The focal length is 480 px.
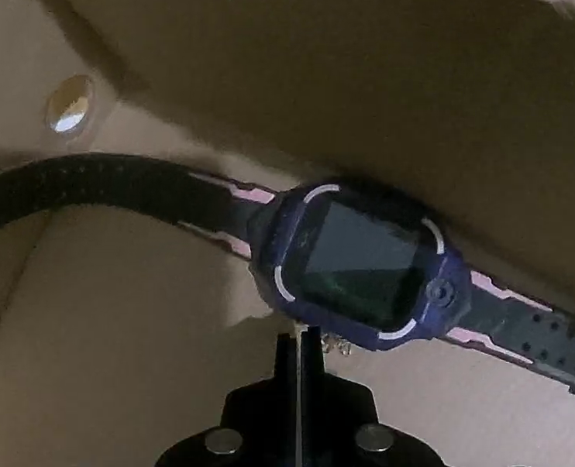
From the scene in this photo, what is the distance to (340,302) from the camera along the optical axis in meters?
0.129

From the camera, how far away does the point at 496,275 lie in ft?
0.427

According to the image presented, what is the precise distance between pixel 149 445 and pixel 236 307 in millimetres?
56

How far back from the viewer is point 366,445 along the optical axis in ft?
0.251

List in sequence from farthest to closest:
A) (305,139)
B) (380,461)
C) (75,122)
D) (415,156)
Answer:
(75,122)
(305,139)
(415,156)
(380,461)

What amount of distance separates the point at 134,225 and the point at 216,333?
0.046 meters

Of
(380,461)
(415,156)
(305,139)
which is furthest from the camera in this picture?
(305,139)

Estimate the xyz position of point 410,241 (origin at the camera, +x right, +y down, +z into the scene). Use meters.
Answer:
(0.034, 0.002, 0.128)

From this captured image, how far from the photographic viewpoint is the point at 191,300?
149mm

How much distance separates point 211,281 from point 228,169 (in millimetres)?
36

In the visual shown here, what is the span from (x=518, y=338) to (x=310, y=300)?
62 millimetres

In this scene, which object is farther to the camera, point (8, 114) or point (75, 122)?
point (75, 122)

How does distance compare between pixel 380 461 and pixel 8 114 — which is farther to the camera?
pixel 8 114

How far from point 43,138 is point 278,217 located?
0.281ft

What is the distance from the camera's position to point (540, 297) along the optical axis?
12.6 cm

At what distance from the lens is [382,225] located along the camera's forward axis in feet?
0.424

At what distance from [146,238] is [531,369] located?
0.130 meters

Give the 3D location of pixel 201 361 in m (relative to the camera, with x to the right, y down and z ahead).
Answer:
(-0.027, 0.040, 0.145)

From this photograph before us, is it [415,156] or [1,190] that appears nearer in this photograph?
[415,156]

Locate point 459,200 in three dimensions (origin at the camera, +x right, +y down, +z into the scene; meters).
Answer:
(0.041, -0.008, 0.109)

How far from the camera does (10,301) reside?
0.161 meters

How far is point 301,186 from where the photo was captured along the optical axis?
14.7 centimetres

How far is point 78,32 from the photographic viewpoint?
5.24 inches
